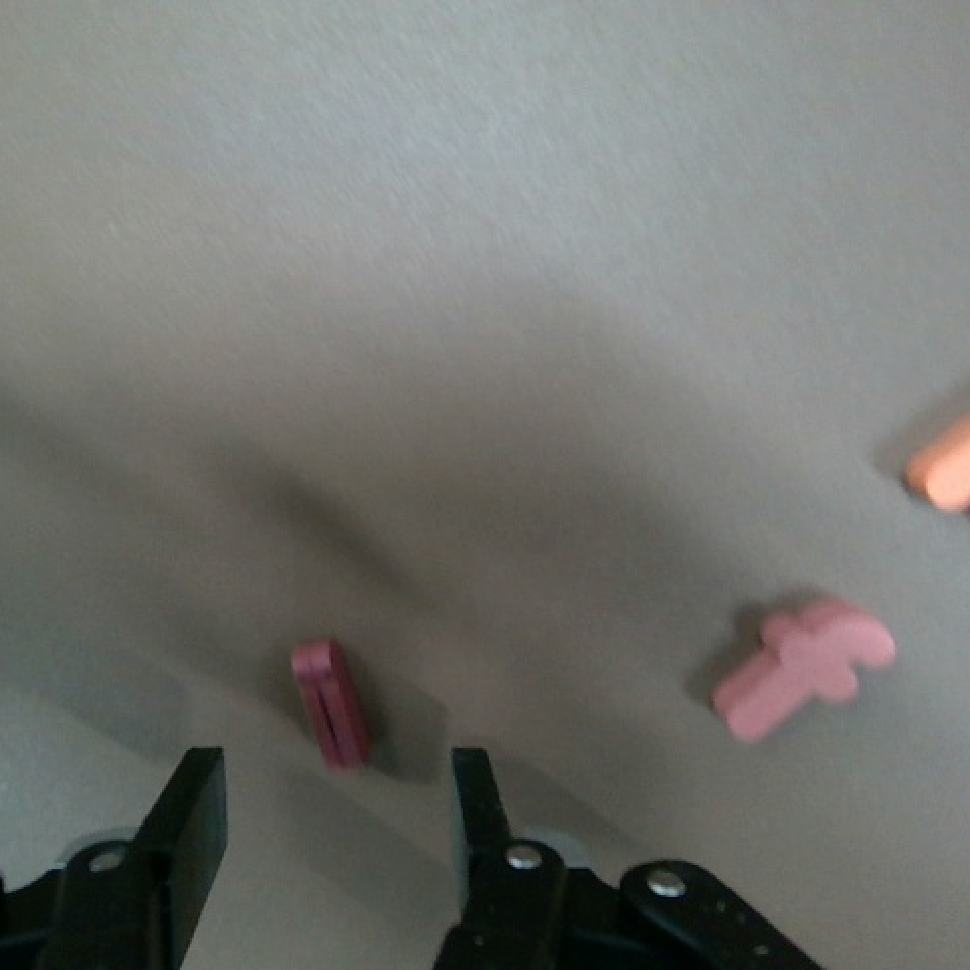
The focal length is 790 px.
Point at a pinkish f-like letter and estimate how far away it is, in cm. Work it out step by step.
Pixel: (801, 663)
Opposite edges: (711, 702), (882, 624)
Span in the image = sqrt((882 - 711)^2 + (702 - 624)^2) = 188 px
Physical span ≈ 3.4 cm
Distance = focal length * physical span / span in the image = 790 * 3.4 / 188 = 14.3 cm
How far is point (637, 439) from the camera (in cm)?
14.2
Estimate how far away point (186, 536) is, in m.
0.154
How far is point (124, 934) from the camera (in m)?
0.092
